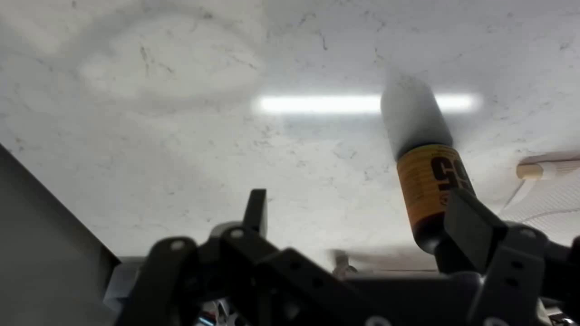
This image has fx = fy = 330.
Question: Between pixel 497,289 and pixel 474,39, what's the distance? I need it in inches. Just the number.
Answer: 6.6

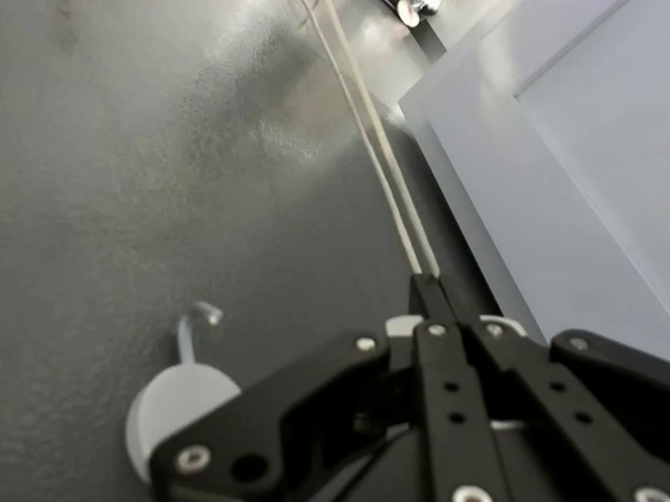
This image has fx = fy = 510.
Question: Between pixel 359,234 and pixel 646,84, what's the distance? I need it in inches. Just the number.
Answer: 6.7

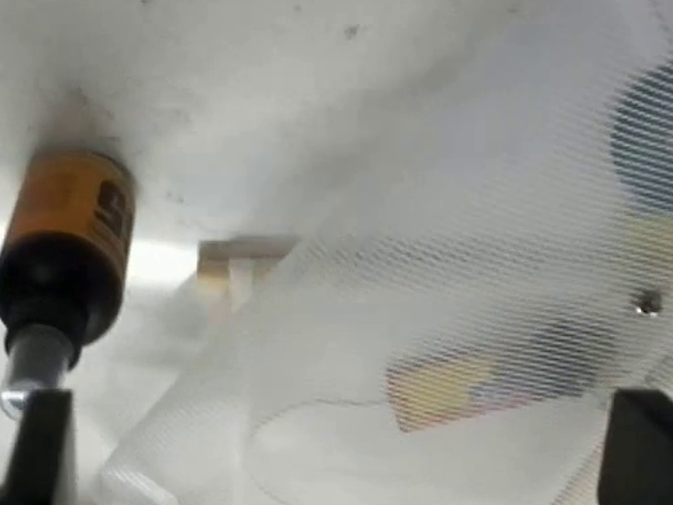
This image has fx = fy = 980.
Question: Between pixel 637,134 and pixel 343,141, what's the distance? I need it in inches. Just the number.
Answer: 4.3

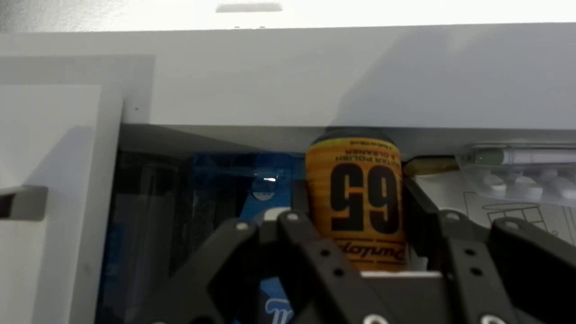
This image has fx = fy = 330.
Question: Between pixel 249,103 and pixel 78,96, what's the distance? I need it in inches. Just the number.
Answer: 3.4

